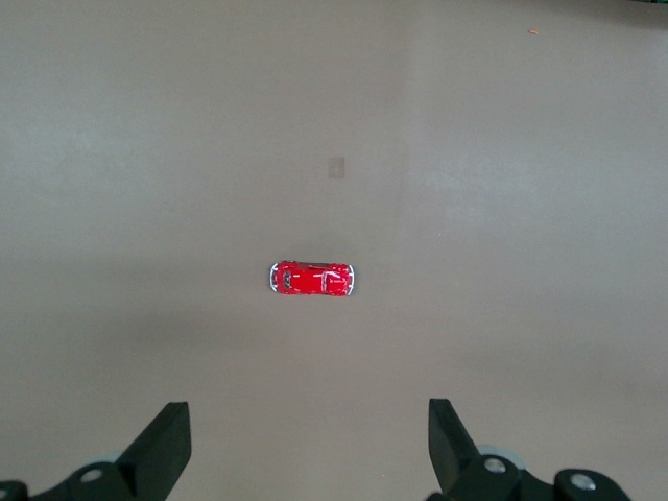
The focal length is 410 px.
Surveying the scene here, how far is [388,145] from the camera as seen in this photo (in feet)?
1.880

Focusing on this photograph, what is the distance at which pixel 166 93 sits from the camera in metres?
0.546

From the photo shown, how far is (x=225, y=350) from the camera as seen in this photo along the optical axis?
59.0cm

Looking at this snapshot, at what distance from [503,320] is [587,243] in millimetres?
172

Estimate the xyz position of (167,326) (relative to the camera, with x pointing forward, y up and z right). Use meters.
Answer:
(0.580, -0.102, -0.244)

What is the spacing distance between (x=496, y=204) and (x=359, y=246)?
0.692ft

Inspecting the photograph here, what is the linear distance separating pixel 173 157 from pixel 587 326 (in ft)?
2.179

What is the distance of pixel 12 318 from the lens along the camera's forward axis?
565 mm

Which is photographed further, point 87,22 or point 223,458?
point 223,458

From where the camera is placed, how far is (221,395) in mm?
597

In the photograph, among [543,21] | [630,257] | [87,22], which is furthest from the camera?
[630,257]

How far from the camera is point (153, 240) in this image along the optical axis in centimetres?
56.6

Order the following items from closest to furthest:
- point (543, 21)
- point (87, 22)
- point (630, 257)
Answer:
point (87, 22), point (543, 21), point (630, 257)

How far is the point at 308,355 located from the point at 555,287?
38.9 cm

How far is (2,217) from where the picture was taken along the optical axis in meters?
0.549

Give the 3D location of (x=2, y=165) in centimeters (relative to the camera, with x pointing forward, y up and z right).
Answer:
(54.2, 12.1, -45.2)

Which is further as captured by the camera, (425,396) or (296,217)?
(425,396)

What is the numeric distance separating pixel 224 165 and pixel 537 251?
47.3 centimetres

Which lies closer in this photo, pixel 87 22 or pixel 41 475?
pixel 87 22

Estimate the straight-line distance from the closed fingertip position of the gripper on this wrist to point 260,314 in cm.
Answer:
43.6

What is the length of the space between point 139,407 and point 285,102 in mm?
488

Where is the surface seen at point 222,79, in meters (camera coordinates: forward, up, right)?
(0.548, 0.239, -0.156)

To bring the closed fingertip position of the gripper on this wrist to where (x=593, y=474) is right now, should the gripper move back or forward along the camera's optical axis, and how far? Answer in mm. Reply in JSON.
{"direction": "back", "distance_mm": 68}

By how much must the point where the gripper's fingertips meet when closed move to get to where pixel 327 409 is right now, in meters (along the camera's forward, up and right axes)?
(0.446, -0.172, -0.005)

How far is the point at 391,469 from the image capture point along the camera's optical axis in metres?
0.628

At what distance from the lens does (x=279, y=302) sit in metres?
0.588

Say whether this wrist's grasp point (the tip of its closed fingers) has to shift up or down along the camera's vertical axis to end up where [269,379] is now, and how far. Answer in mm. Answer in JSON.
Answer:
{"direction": "down", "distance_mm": 122}
